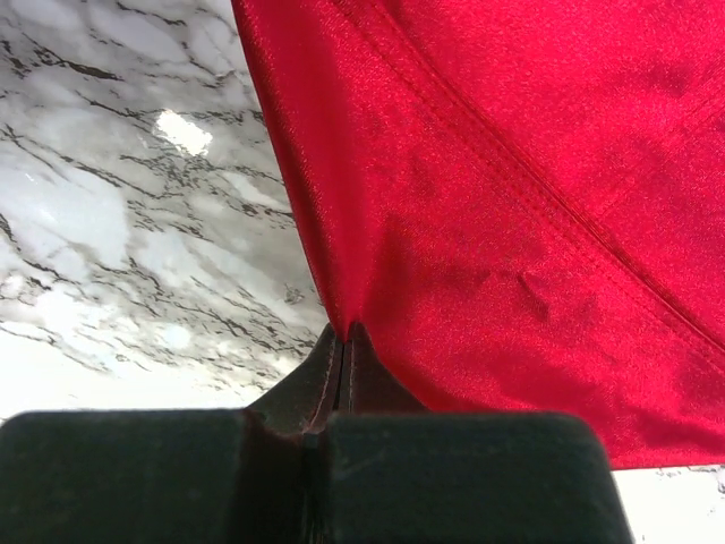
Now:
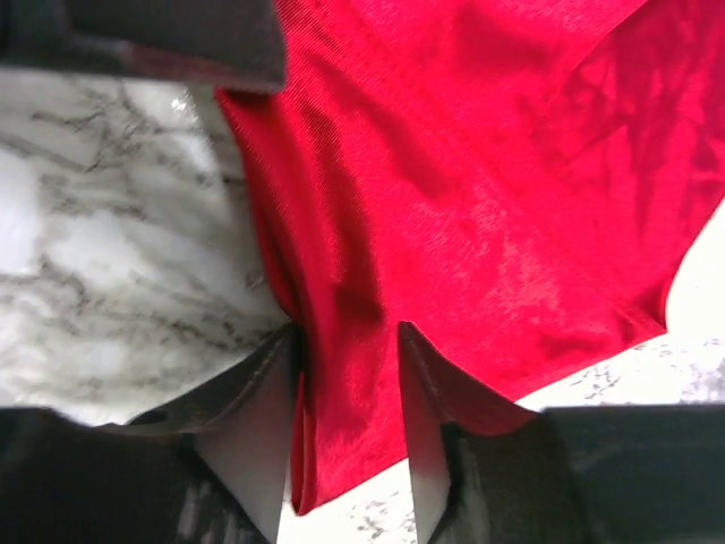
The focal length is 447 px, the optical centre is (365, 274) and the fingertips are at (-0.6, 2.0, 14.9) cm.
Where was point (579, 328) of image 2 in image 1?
[701, 419]
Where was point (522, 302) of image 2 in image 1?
[622, 373]
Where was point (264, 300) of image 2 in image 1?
[303, 314]
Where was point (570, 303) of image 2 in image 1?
[691, 388]
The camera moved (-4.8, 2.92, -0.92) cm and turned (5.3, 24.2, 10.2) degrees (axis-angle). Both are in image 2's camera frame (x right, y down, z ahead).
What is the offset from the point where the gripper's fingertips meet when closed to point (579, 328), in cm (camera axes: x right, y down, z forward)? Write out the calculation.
Same point in image 1: (701, 419)
Lens distortion: small
Without the rotation = (701, 419) rotated by (-5.3, -24.2, -10.2) degrees = (490, 396)
Disparity in x = 490 − 579 = -89 px
Pixels from centre = 490 − 365 = 125 px
Depth = (focal length × move right − pixels from centre × move ahead) ÷ disparity = (447 × (-4.8) − 125 × (-0.92)) ÷ (-89) = (-2145.6 − (-115)) ÷ (-89) = -2030.6 ÷ (-89) = 22.8 cm
Right of the camera = (x − centre x) × depth ÷ focal length = (579 − 365) × 22.8 ÷ 447 = 10.9 cm
Down from the camera = (y − centre y) × depth ÷ focal length = (328 − 274) × 22.8 ÷ 447 = 2.8 cm
From the fingertips = (right, down, depth) − fingertips = (10.9, 2.8, 22.8) − (-0.6, 2.0, 14.9) = (11.5, 0.8, 7.9) cm
Between the fingers? no
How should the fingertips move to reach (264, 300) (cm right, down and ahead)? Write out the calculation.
Same point in image 1: (303, 314)
Lens distortion: small
Without the rotation = (303, 314) rotated by (-5.3, -24.2, -10.2) degrees = (97, 398)
Disparity in x = 97 − 264 = -167 px
Pixels from centre = 97 − 365 = -268 px
Depth = (focal length × move right − pixels from centre × move ahead) ÷ disparity = (447 × (-4.8) − (-268) × (-0.92)) ÷ (-167) = (-2145.6 − 246.56) ÷ (-167) = -2392.16 ÷ (-167) = 14.3 cm
Right of the camera = (x − centre x) × depth ÷ focal length = (264 − 365) × 14.3 ÷ 447 = -3.2 cm
Down from the camera = (y − centre y) × depth ÷ focal length = (300 − 274) × 14.3 ÷ 447 = 0.8 cm
From the fingertips = (right, down, depth) − fingertips = (-3.2, 0.8, 14.3) − (-0.6, 2.0, 14.9) = (-2.6, -1.2, -0.6) cm
Between the fingers? maybe
